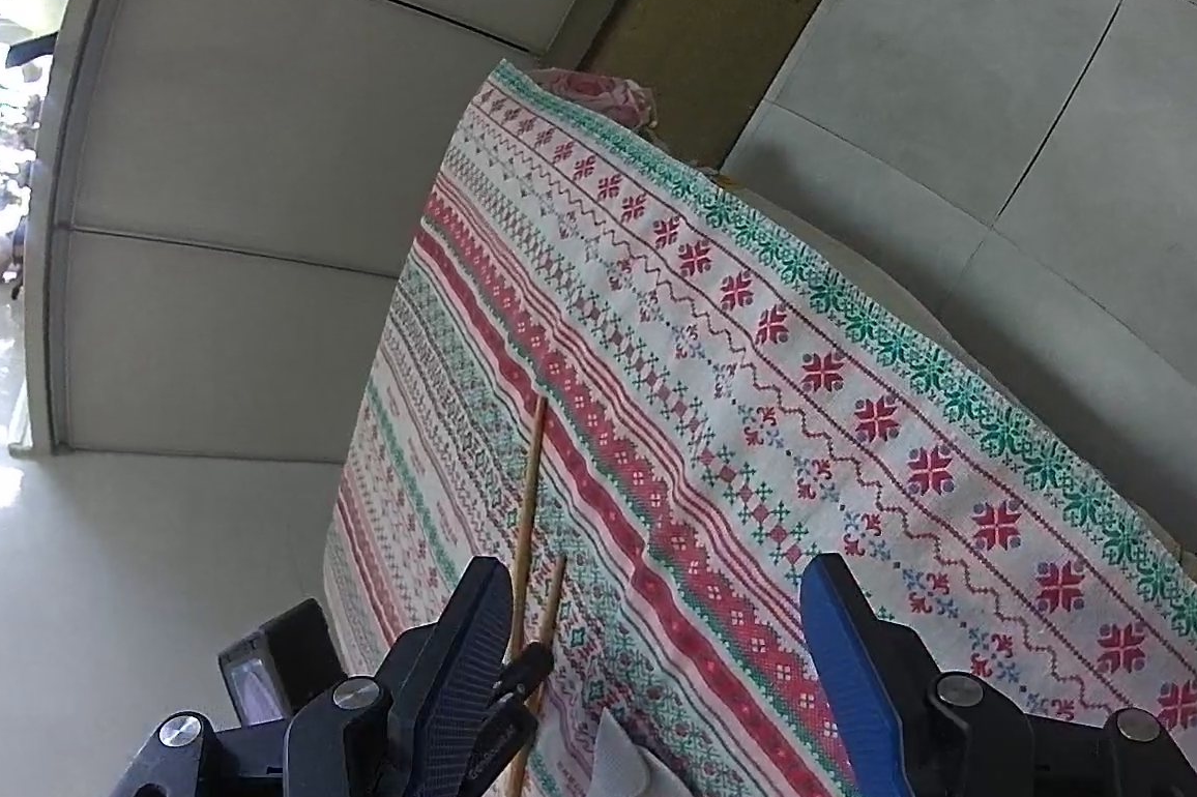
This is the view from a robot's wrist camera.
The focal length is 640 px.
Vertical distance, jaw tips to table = 4.2 inches
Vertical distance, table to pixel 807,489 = 0.0 inches
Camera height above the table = 7.9 inches
